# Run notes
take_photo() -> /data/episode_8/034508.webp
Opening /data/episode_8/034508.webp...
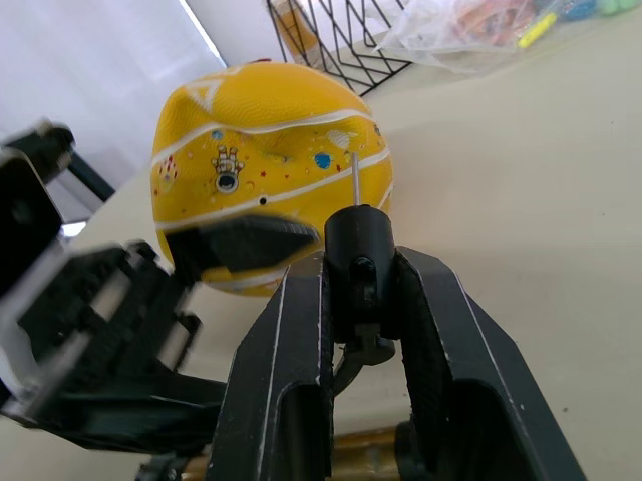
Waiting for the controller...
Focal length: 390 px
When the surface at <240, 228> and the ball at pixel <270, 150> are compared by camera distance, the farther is the ball at pixel <270, 150>.
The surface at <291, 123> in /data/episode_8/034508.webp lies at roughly 23 centimeters from the camera.
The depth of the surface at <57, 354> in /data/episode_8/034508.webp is 13 centimeters.
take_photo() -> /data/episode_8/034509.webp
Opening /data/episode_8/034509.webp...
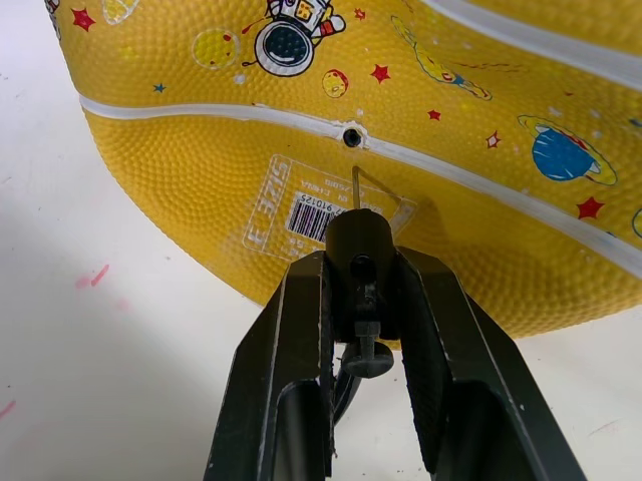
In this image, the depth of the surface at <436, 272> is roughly 8 centimeters.
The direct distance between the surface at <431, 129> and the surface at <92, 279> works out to 19 centimeters.
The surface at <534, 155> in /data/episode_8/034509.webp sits 9 centimeters from the camera.
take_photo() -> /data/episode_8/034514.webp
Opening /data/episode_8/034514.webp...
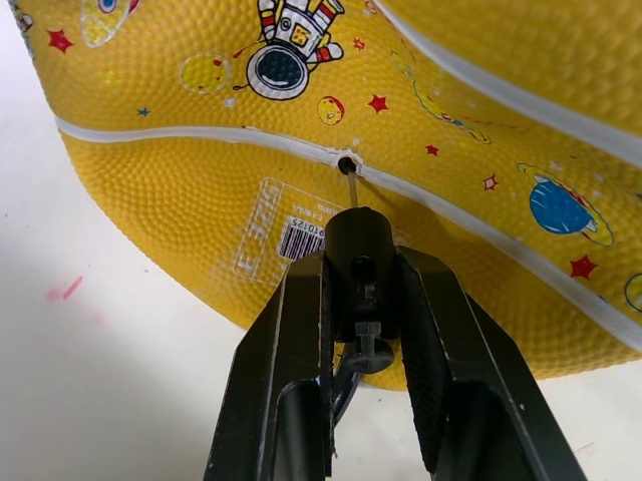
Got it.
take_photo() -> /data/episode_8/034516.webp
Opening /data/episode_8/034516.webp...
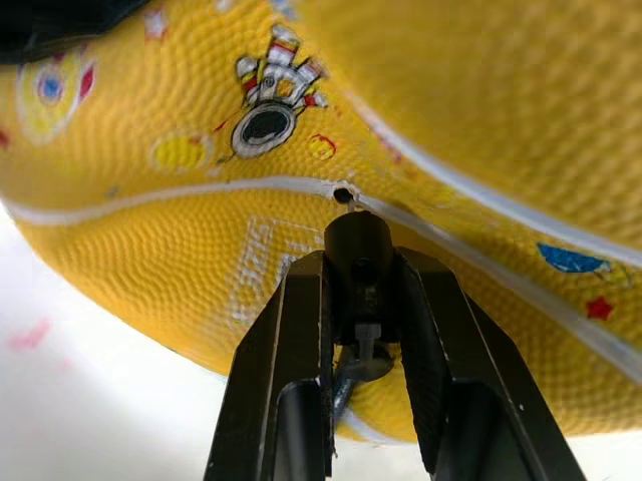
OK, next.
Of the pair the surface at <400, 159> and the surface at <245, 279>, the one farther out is the surface at <245, 279>.
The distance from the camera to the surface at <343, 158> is 10 centimeters.
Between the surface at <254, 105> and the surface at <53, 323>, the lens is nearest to the surface at <254, 105>.
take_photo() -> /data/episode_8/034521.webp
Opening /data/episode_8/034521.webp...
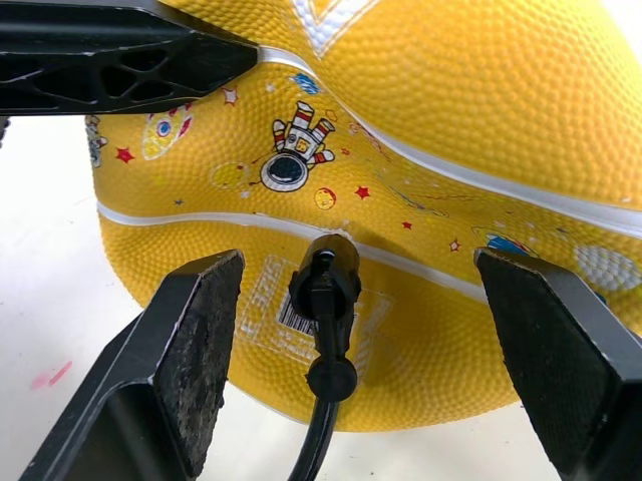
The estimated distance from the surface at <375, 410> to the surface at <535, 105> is 10 centimeters.
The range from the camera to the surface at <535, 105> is 7 centimeters.
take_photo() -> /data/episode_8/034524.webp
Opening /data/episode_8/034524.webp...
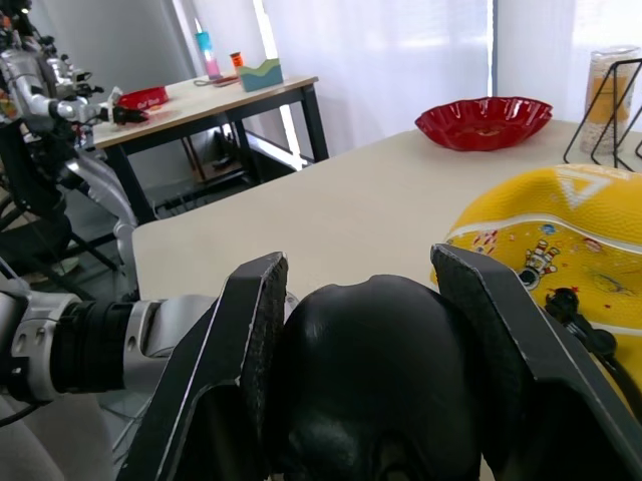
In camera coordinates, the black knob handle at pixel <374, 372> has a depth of 6 centimeters.
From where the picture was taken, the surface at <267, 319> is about 7 centimeters away.
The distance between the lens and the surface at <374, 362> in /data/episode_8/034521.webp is 13 centimeters.
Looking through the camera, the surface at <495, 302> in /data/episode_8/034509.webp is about 10 centimeters away.
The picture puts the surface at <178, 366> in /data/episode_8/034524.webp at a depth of 6 centimeters.
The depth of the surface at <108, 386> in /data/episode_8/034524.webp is 26 centimeters.
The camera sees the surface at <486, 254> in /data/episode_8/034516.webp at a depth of 9 centimeters.
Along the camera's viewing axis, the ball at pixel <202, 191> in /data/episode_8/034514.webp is 12 centimeters out.
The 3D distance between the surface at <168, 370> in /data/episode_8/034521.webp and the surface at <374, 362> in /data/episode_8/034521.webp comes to 8 centimeters.
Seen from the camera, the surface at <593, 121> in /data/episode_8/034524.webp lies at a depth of 55 centimeters.
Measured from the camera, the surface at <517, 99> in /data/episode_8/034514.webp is 6 centimeters away.
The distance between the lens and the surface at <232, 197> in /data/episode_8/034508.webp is 28 centimeters.
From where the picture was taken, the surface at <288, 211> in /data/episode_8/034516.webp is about 11 centimeters away.
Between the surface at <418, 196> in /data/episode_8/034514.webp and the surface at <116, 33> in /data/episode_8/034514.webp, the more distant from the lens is the surface at <418, 196> in /data/episode_8/034514.webp.
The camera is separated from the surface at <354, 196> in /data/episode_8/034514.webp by 12 centimeters.
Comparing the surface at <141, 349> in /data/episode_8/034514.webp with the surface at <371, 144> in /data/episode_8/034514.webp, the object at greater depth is the surface at <141, 349> in /data/episode_8/034514.webp.
